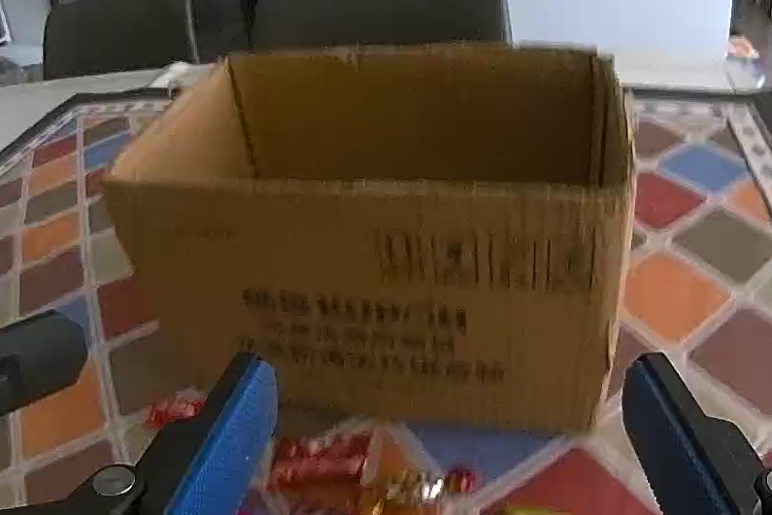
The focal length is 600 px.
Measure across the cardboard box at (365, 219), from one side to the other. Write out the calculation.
Actual size ≈ 20.1 cm
Edges: (353, 412), (377, 48)
Size in pixels = √((377 - 353)² + (412 - 48)²) = 365 px
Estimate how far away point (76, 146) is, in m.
0.640
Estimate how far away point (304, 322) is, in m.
0.258
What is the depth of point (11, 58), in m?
1.699
